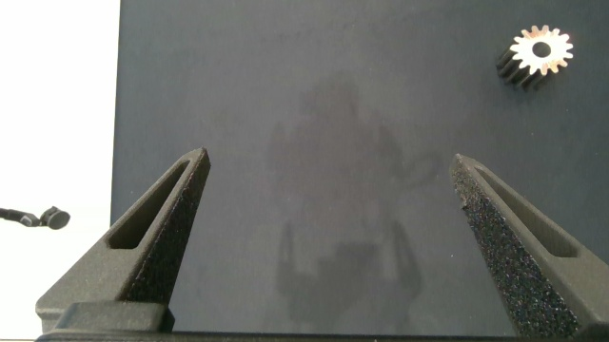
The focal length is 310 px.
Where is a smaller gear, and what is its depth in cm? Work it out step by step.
Position in the image: (538, 52)
Edge pixels: (515, 42), (557, 73)
Size in the image = √((557 - 515)² + (73 - 42)²) = 52 px
True size ≈ 4.5 cm
Depth = focal length × true size / size in the image = 310 × 4.5 / 52 = 26.8 cm
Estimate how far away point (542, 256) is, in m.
0.077
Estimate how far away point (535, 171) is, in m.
0.292
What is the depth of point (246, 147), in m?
0.338
